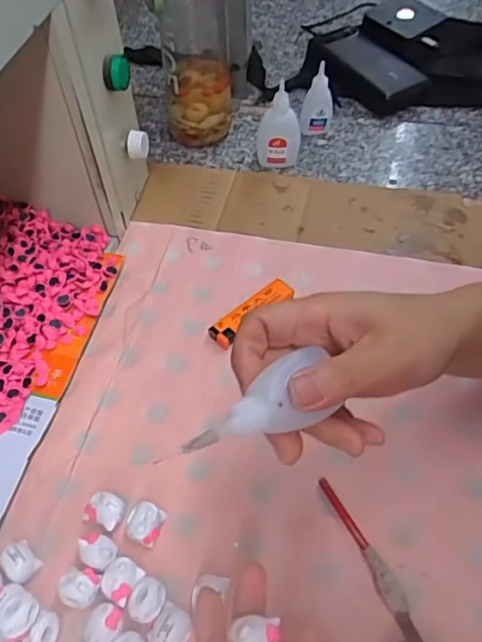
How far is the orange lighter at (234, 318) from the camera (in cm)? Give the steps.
Opposite edges: (214, 341), (287, 284)
Physical size ≈ 8.0 cm
Size in the image = √((287 − 214)² + (341 − 284)²) = 93 px
Focal length ≈ 540 px
Depth = focal length × physical size ÷ size in the image = 540 × 8.0 ÷ 93 = 46.5 cm
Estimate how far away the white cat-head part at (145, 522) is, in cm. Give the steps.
Opposite edges: (155, 504), (135, 542)
Physical size ≈ 2.8 cm
Size in the image = √((155 − 135)² + (542 − 504)²) = 43 px
Depth = focal length × physical size ÷ size in the image = 540 × 2.8 ÷ 43 = 35.2 cm
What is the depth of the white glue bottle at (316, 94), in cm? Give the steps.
Opposite edges: (324, 62), (306, 136)
Physical size ≈ 8.6 cm
Size in the image = √((324 − 306)² + (136 − 62)²) = 76 px
Depth = focal length × physical size ÷ size in the image = 540 × 8.6 ÷ 76 = 61.1 cm
